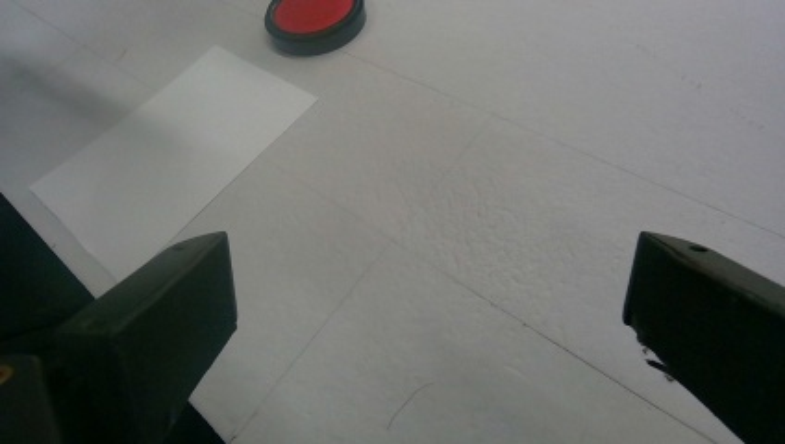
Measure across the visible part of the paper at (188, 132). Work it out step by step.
Physical size: about 14.6 cm
Edge pixels: (76, 235), (259, 68)
Size in the image = sqrt((259 - 76)^2 + (235 - 68)^2) = 248 px
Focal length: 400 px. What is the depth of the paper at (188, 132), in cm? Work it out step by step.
Depth = focal length * physical size / size in the image = 400 * 14.6 / 248 = 23.5 cm
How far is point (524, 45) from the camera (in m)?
0.242
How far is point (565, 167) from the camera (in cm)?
19.7
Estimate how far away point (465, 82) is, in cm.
23.4
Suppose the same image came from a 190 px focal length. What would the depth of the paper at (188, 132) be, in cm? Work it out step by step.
Depth = focal length * physical size / size in the image = 190 * 14.6 / 248 = 11.2 cm
